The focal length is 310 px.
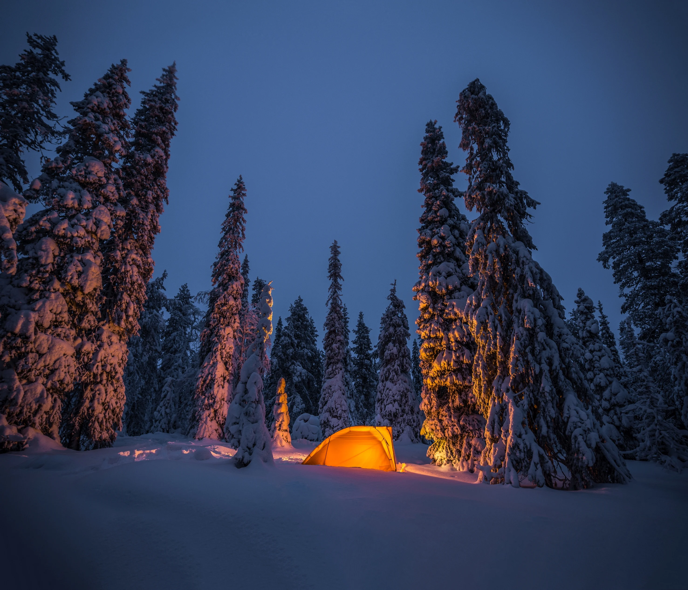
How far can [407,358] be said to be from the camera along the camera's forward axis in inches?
893

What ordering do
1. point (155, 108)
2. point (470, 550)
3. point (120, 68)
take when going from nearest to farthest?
point (470, 550), point (120, 68), point (155, 108)

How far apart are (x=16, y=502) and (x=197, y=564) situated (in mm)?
3636

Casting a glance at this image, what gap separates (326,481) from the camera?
6918mm

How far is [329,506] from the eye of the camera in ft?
18.2

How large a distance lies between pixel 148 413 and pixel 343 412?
63.9 ft

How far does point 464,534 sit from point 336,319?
24.5m

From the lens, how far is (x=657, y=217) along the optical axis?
17.0 meters

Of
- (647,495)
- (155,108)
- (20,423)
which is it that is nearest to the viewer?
(647,495)

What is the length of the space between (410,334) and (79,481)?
19.6 metres

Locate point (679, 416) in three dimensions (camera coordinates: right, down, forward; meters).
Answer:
(16.62, 6.01, 15.20)

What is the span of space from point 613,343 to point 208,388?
3200 centimetres

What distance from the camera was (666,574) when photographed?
420 cm

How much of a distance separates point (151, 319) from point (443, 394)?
24.5m

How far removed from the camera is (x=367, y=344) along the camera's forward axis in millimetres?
34438

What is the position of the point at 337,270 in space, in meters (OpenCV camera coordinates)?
(-0.73, -2.54, 31.97)

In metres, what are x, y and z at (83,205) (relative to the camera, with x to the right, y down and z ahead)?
(-9.25, -3.17, 10.88)

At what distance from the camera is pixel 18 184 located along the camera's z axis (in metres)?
12.1

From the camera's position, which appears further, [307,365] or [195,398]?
[307,365]

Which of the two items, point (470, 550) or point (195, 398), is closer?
point (470, 550)

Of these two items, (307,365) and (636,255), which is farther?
(307,365)

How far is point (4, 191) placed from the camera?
7.60 metres

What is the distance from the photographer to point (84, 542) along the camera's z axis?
4422mm
